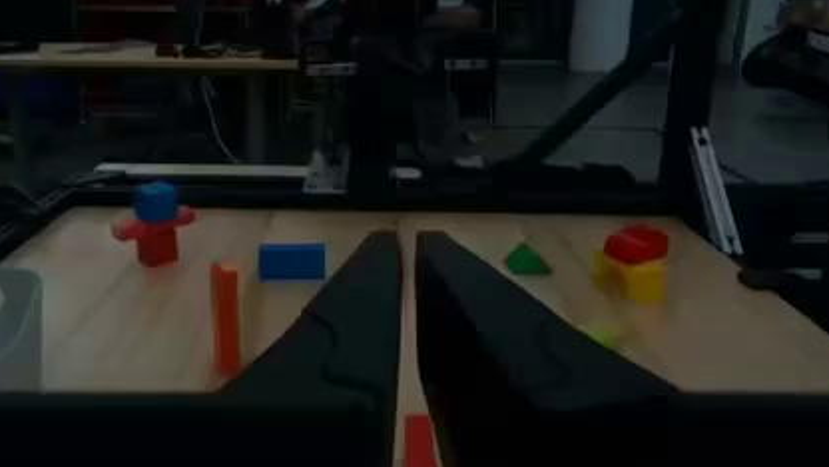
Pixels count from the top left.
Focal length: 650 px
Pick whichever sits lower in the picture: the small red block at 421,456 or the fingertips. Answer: The small red block at 421,456.
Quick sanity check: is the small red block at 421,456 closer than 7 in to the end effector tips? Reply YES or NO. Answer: NO.
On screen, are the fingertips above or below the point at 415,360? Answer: Above.
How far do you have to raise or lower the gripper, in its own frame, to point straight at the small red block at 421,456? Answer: 8.2 in down.
